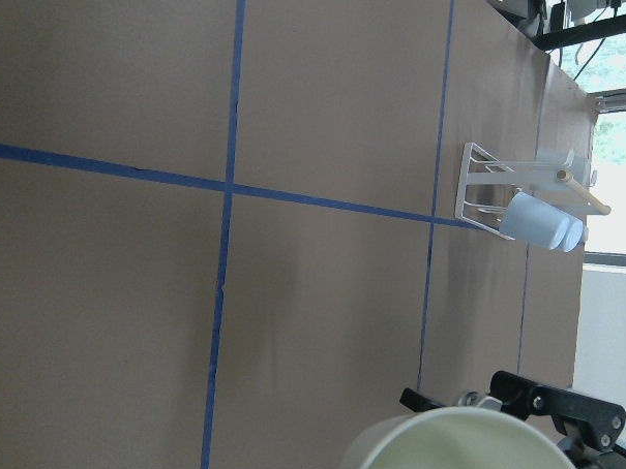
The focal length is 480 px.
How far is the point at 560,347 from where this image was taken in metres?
1.238

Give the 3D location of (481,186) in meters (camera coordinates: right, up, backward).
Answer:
(0.309, 0.088, -0.880)

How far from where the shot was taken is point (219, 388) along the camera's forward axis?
0.498 metres

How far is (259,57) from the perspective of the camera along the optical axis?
51.3 centimetres

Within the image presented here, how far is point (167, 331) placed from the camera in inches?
17.82

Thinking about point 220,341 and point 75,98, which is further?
point 220,341

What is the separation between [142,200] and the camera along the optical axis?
43.0cm

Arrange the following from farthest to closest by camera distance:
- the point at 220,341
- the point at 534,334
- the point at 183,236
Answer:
the point at 534,334 > the point at 220,341 > the point at 183,236

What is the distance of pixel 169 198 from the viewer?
44.8 cm

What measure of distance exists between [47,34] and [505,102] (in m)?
0.810

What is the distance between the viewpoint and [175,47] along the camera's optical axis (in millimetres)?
445

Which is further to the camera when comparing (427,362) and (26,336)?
(427,362)

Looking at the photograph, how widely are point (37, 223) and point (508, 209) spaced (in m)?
0.685

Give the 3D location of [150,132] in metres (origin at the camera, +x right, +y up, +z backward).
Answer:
(-0.145, 0.091, -0.433)

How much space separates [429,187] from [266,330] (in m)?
0.372

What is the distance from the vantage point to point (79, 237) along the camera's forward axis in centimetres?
39.4

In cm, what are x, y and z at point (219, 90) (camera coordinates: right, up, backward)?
(-9.2, 14.3, -48.1)

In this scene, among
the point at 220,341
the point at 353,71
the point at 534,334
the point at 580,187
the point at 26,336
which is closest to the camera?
the point at 26,336

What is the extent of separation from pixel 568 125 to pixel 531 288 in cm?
43.4

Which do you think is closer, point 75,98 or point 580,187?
point 75,98

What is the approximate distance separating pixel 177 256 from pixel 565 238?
2.049 feet

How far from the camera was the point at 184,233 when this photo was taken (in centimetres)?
46.1

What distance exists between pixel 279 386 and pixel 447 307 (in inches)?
14.82
